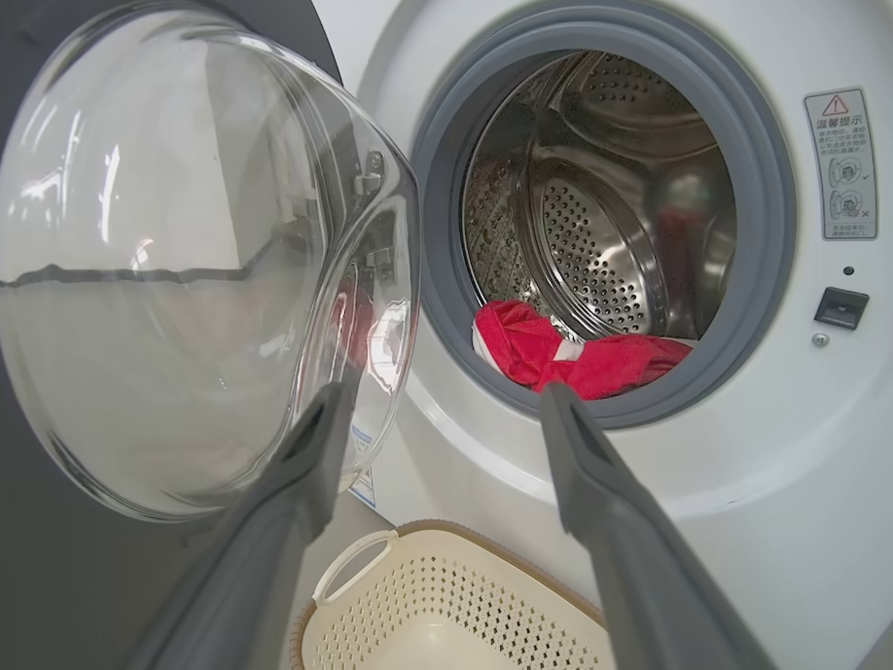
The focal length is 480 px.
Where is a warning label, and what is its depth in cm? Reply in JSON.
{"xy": [835, 107], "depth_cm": 24.2}
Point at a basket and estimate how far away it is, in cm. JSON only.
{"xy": [446, 605], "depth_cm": 56.8}
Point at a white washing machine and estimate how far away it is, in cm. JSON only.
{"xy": [817, 442], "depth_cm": 29.1}
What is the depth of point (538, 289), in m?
0.78
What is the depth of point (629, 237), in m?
0.68
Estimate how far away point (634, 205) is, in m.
0.67
